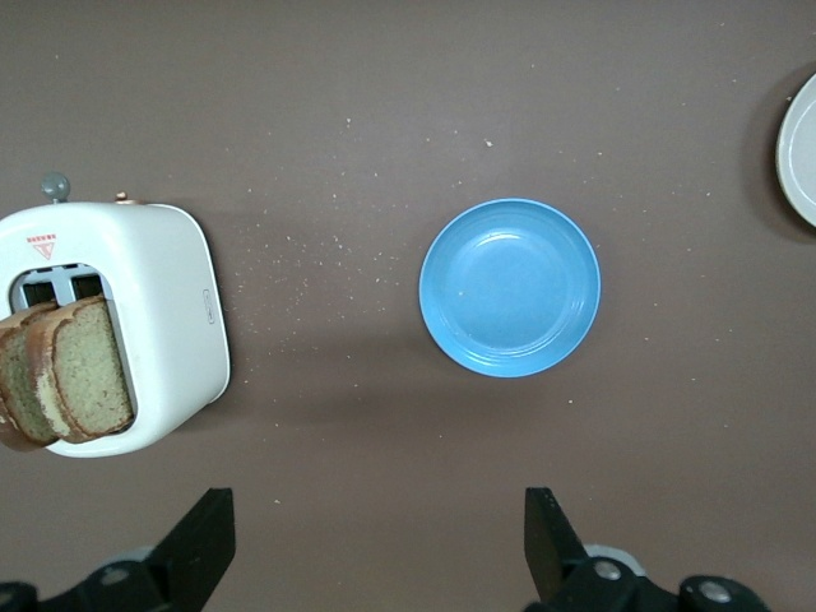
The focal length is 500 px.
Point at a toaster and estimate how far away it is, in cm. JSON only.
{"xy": [153, 306], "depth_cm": 42.5}
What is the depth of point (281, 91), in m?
0.532
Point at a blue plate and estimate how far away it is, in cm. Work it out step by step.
Location: (510, 287)
Endpoints: (427, 329), (591, 247)
Size in pixels = sqrt((591 - 427)^2 + (329 - 247)^2) = 183 px
True size ≈ 19.9 cm
Depth = focal length * true size / size in pixels = 500 * 19.9 / 183 = 54.4 cm
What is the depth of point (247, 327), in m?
0.576
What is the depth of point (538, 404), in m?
0.589
